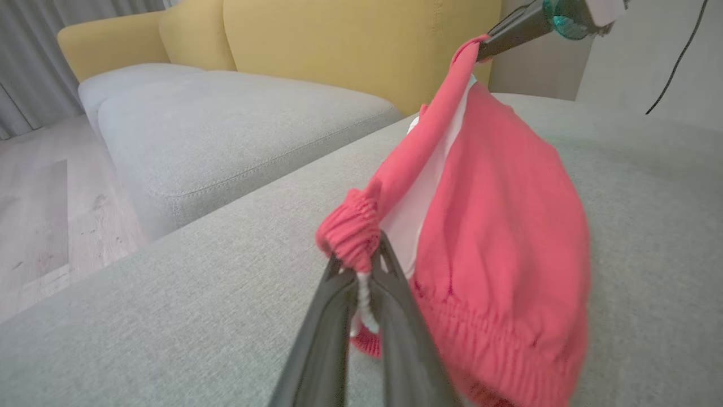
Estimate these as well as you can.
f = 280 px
**Question:** Could you check if the spot at (325, 203) is closer to the camera than 24 inches?
**Answer:** yes

**Question:** So how far away from us is the grey seat at (225, 124) in this picture in inches? Leave out the unit.
**Answer:** 20.8

**Question:** Does the spot at (74, 325) appear deeper in the image than the spot at (151, 60)?
**Answer:** no

**Question:** does the camera sit more than 20 inches from the spot at (296, 81)
**Answer:** yes

**Question:** Tell me how much more distant the spot at (619, 206) is than the spot at (190, 362). In inches, please. Leave out the unit.
**Answer:** 3.0

